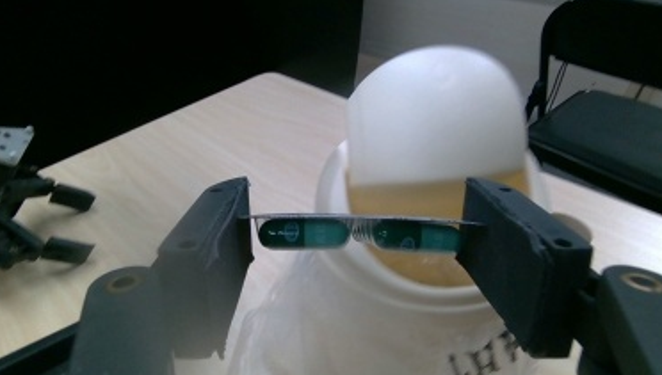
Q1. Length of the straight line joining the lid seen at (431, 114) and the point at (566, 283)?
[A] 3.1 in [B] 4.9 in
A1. [B]

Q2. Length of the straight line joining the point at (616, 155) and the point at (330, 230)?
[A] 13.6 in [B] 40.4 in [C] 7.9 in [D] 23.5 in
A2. [B]

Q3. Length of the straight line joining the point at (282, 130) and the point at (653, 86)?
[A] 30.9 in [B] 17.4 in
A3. [A]

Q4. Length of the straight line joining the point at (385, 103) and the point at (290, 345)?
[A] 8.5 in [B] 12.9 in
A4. [A]

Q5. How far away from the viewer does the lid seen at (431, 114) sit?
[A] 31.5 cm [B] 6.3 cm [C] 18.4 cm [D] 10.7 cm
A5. [C]

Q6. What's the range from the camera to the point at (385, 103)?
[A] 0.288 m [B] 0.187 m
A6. [B]

